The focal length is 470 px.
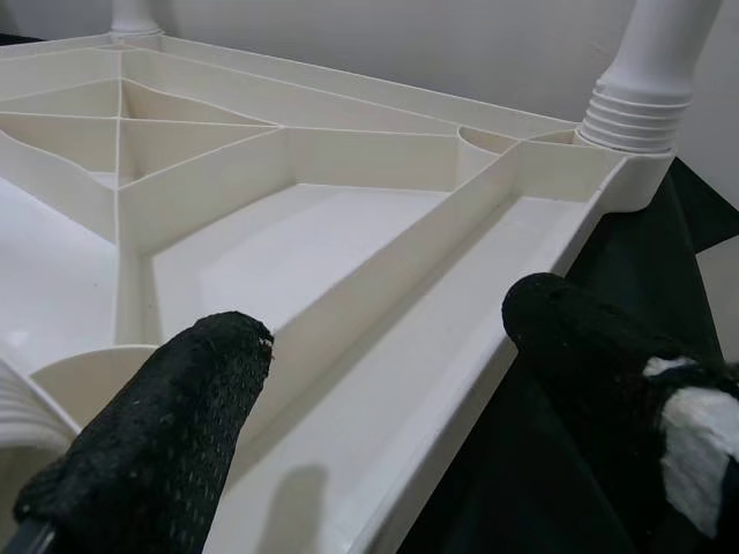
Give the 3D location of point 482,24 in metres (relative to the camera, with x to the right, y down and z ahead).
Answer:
(0.101, -0.237, 0.438)

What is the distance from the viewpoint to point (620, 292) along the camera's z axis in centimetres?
21.6

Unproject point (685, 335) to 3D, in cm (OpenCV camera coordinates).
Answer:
(12.6, 2.3, 18.9)

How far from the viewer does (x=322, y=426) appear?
13.8 centimetres

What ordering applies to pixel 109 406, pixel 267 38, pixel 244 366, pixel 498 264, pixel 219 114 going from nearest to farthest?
pixel 109 406, pixel 244 366, pixel 498 264, pixel 219 114, pixel 267 38

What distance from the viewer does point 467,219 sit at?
0.721ft

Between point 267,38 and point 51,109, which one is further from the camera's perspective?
point 267,38

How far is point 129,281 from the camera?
0.18 metres

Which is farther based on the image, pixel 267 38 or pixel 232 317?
pixel 267 38

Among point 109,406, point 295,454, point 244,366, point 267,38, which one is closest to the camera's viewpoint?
point 109,406

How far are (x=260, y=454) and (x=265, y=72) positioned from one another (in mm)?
357

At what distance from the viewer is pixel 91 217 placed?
0.708ft

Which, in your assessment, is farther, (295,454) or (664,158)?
(664,158)

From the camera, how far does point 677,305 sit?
21.0 cm

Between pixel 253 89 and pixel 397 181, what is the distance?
0.18 meters

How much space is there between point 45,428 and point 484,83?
0.47m

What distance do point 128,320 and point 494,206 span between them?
7.00 inches

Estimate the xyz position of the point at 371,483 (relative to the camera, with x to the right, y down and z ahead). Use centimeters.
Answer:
(-0.1, 5.4, 12.3)

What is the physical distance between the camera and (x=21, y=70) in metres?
0.38

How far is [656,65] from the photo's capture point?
23.1 centimetres

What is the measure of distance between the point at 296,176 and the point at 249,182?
0.03m

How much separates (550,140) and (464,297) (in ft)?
0.47

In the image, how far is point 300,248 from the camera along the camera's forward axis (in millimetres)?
223
